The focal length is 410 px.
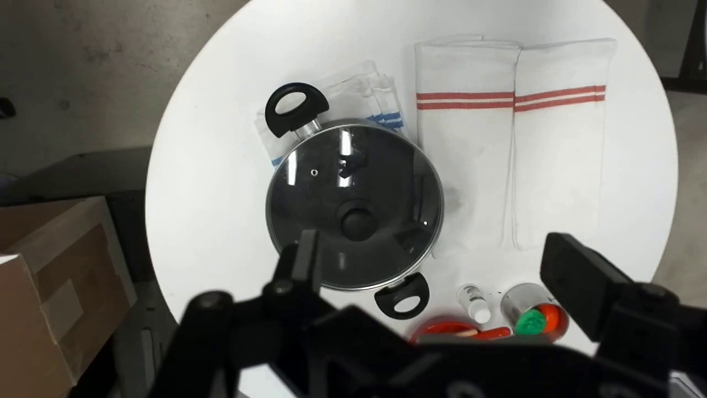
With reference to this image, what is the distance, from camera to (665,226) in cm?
72.4

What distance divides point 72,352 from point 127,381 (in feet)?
1.40

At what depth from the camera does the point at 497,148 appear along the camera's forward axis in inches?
25.73

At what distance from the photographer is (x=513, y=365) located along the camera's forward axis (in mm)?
90

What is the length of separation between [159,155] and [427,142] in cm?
42.2

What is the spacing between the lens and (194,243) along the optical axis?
0.69m

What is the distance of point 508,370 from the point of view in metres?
0.09

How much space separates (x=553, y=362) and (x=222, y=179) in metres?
0.62

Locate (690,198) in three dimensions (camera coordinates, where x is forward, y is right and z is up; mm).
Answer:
(1542, 1276, 6)

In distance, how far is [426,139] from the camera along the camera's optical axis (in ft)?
2.10

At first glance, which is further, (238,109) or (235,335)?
(238,109)

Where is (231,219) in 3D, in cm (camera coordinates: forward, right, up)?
(67.9, -20.5, -3.3)

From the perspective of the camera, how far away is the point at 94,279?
0.81 metres

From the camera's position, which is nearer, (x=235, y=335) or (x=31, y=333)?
(x=235, y=335)

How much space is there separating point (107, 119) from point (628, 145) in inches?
54.48

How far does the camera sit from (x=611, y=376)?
0.251ft

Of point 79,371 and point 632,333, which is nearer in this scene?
point 632,333

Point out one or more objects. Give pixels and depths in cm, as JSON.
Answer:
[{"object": "lid", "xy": [359, 177], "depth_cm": 54.0}, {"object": "table", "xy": [210, 182], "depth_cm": 65.6}]
